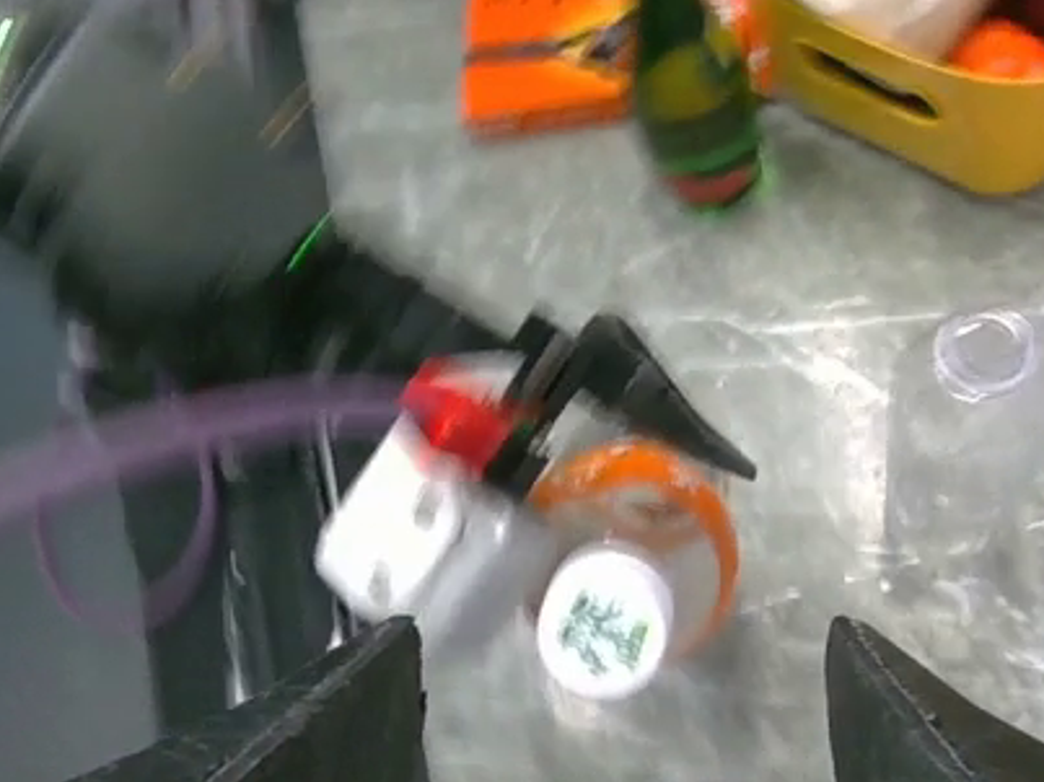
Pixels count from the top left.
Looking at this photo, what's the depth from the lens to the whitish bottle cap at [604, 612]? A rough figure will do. 23cm.
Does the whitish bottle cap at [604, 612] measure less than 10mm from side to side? No.
